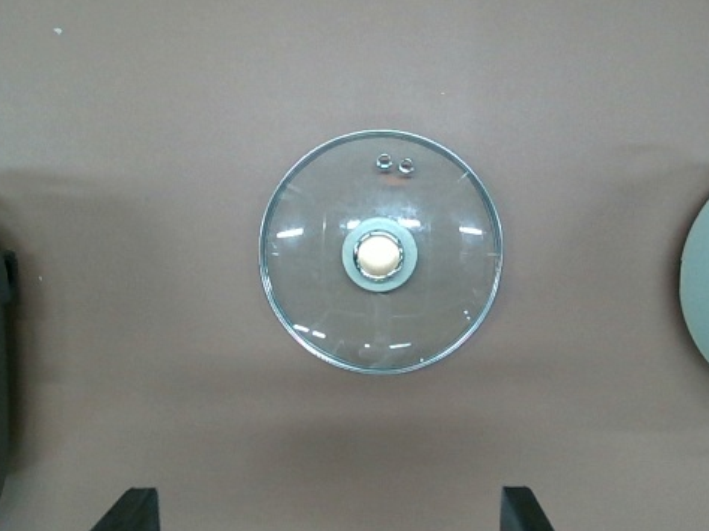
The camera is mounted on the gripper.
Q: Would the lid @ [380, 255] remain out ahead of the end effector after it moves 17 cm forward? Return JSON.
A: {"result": true}
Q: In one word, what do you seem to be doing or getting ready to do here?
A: Grasping
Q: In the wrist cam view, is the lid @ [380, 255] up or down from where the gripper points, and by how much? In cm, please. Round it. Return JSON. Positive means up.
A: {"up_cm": 5}
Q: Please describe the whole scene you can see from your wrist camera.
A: A round glass lid with a pale teal ring around its cream knob lies on a plain brownish-grey surface. Part of a rounded pale teal object shows at the right edge, and a dark object is partly visible at the left edge. The tips of your two dark gripper fingers show at the bottom.
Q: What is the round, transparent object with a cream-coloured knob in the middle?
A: A glass pot lid
